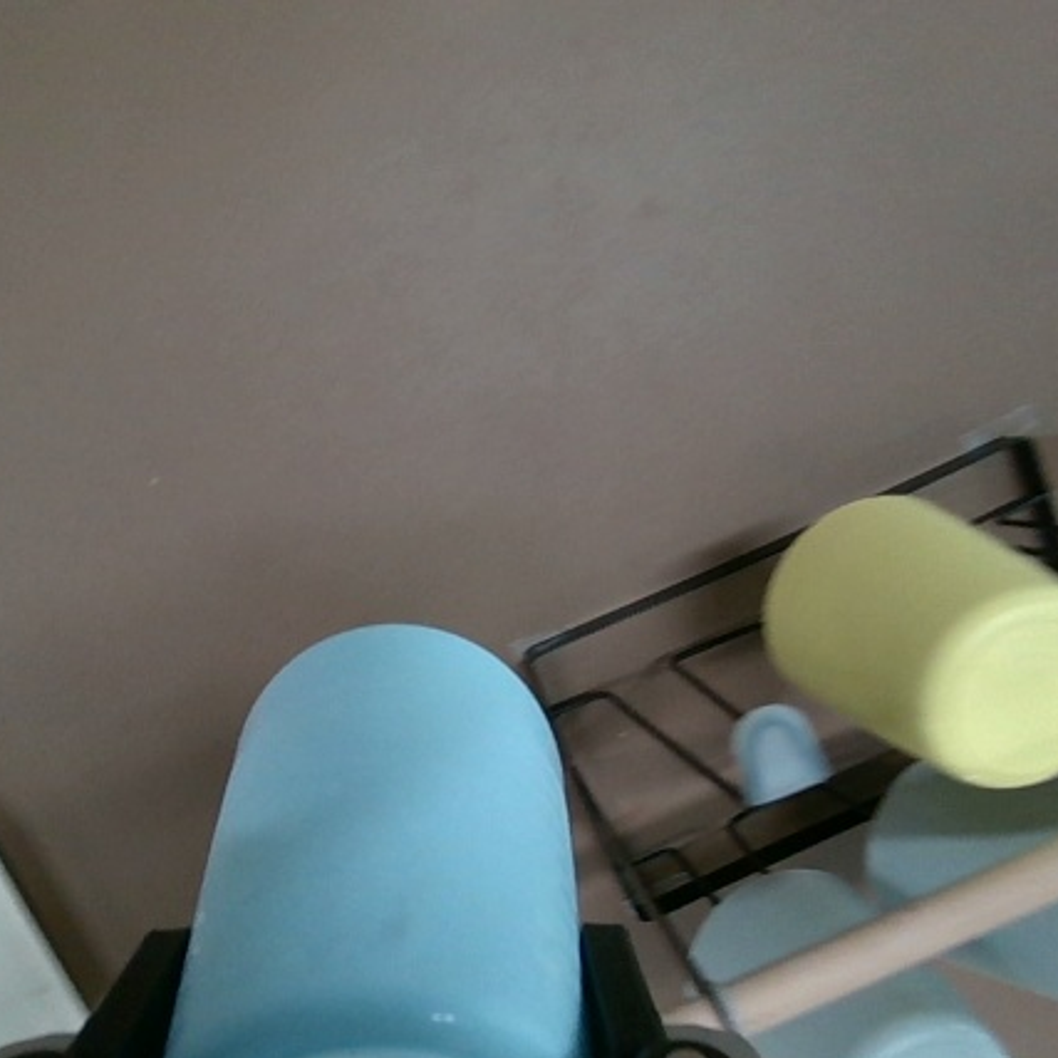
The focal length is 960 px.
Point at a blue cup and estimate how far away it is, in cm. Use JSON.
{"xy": [377, 1022], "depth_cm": 11.0}
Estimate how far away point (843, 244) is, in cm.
38.2
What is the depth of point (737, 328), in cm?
38.5
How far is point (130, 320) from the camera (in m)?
0.363
